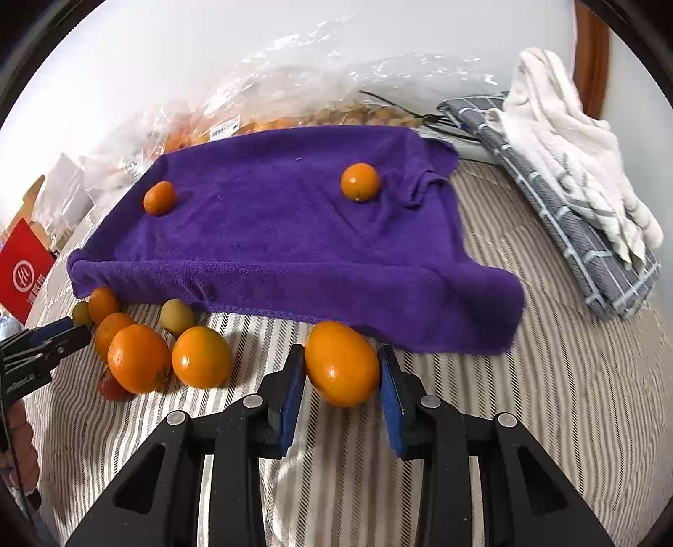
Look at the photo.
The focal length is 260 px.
Input: Should a centred tool travel away from or towards the left side of the frame to grab the oval orange fruit at (202, 359)?
Output: Towards.
Input: If we cropped this photo down to only its left half, would the oval orange fruit at (202, 359) still be in it?
Output: Yes.
